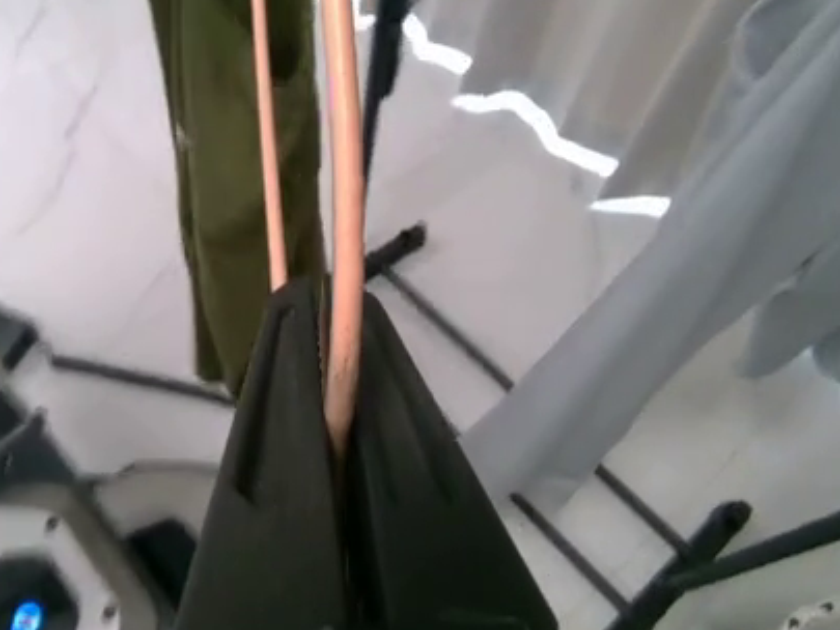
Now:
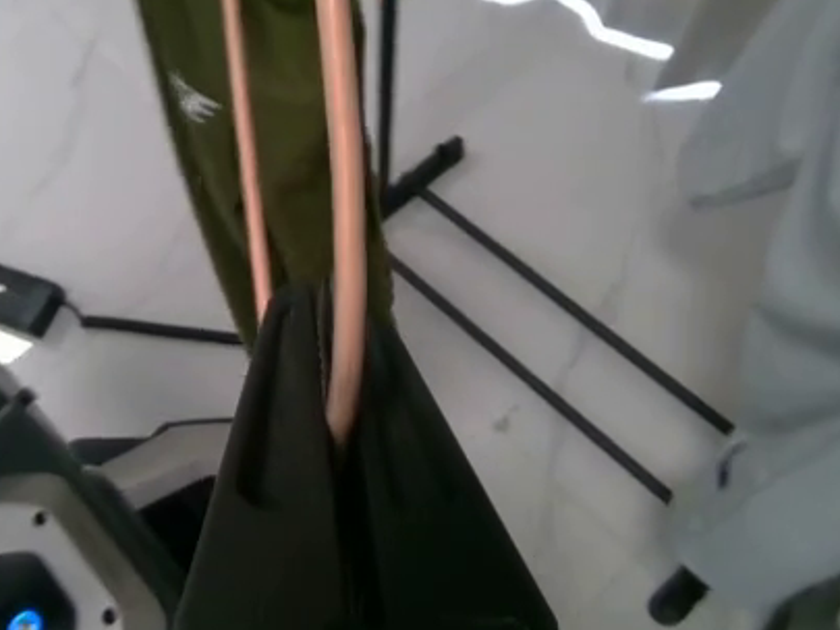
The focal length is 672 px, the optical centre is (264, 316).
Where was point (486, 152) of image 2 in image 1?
[447, 240]
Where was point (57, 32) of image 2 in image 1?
[54, 86]
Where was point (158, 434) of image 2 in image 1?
[125, 473]
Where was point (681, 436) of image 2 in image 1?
[605, 515]
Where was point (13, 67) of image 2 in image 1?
[9, 113]
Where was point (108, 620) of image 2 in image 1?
[108, 616]
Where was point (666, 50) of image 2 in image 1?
[612, 165]
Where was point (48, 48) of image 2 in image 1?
[45, 100]
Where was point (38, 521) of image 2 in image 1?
[50, 524]
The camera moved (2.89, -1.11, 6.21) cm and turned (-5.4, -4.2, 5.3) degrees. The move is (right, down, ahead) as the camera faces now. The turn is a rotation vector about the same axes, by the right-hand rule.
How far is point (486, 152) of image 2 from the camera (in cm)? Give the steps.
Match in image 1: (447, 240)
Lens distortion: small
With the camera's turn undone = (447, 240) rotated by (5.4, 4.2, -5.3) degrees = (493, 153)
Shift in x = 493 − 486 = 7 px, too small to triangulate
Depth by eye ≈ 123.5 cm
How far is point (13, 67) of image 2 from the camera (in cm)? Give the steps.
Match in image 1: (9, 113)
Lens distortion: small
With the camera's turn undone = (9, 113) rotated by (5.4, 4.2, -5.3) degrees = (36, 71)
Shift in x = 36 − 13 = 23 px
Pixels from centre = 36 − 264 = -228 px
Depth = (focal length × move right − pixels from centre × move ahead) ÷ shift = (672 × 2.89 − (-228) × 6.21) ÷ 23 = (1942.08 − (-1415.88)) ÷ 23 = 3357.96 ÷ 23 = 146.0 cm
